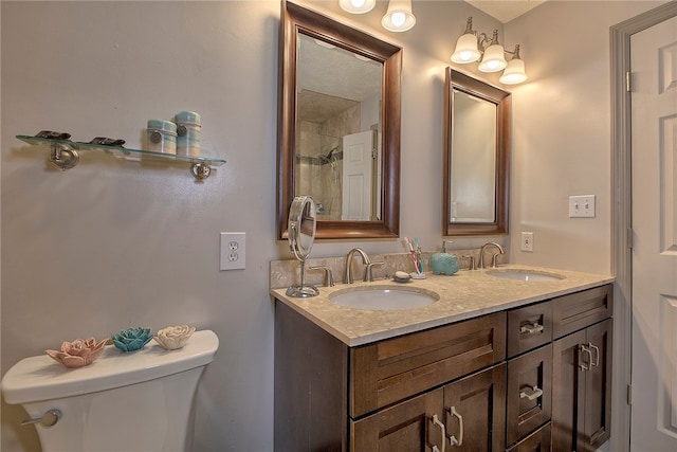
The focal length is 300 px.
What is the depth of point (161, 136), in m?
0.868
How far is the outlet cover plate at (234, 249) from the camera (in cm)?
102.1
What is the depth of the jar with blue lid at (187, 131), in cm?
91.6
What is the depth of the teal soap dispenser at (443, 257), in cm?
142.3
